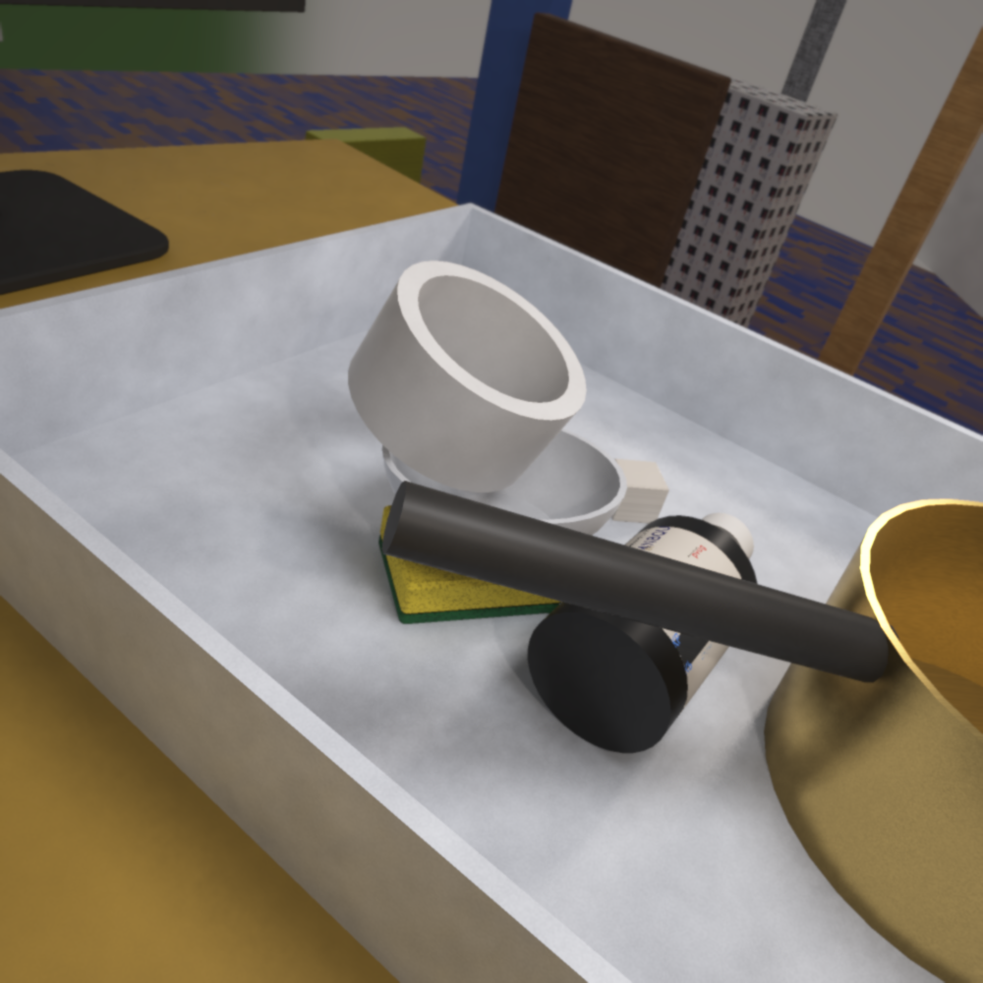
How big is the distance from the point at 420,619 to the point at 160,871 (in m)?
0.139

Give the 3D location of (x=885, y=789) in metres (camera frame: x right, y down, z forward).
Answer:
(0.131, 0.099, 0.271)

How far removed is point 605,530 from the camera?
1.445 ft

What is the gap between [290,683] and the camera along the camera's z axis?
1.054 feet

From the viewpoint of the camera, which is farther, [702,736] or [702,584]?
[702,736]

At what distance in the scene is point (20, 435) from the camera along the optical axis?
1.283ft

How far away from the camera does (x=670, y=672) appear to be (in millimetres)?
294

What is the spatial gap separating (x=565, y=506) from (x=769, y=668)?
0.121 m

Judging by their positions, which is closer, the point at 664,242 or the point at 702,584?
the point at 702,584

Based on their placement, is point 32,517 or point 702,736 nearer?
point 32,517

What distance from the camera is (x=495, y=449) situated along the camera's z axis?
33.4 cm

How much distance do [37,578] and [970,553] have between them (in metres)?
0.385

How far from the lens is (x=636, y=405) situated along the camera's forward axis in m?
0.559

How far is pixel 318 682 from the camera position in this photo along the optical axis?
0.324 meters

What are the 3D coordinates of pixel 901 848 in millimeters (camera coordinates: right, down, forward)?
(136, 118, 270)

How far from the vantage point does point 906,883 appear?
0.892 feet

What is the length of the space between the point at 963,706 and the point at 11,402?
46.6 centimetres
